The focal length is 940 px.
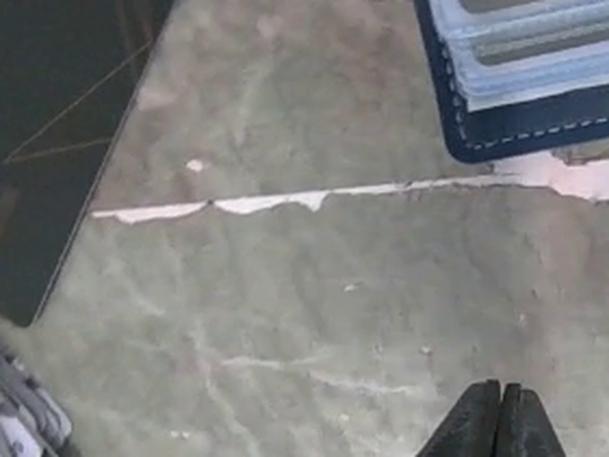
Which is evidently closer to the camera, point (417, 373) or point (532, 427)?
point (532, 427)

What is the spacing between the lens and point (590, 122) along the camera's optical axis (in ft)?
0.540

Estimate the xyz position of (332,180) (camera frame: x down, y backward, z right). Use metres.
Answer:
(-0.009, -0.189, 0.006)

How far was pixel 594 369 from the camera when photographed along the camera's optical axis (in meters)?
0.176

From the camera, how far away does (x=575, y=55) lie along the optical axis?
0.157 meters

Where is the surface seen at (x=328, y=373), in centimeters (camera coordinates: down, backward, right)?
(3.0, -19.8, 0.5)

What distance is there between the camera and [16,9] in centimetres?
20.6

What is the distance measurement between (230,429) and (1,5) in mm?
96

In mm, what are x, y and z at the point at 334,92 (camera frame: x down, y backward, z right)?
(-26, -186, 7)

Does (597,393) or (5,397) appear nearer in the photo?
(597,393)

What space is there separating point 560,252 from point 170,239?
3.18 inches

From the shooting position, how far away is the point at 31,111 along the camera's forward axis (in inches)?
8.23

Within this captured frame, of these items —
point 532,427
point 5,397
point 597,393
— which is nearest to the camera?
point 532,427

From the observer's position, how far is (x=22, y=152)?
0.694 feet

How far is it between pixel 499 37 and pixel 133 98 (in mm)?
78

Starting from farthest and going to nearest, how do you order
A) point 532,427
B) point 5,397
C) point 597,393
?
point 5,397
point 597,393
point 532,427

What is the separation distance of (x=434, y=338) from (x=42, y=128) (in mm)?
90

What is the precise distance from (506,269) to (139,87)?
0.265 ft

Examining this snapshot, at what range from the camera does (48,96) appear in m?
0.207

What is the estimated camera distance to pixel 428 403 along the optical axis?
0.625 ft

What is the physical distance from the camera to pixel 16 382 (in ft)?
0.734

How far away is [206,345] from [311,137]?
0.051m

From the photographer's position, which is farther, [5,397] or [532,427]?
[5,397]
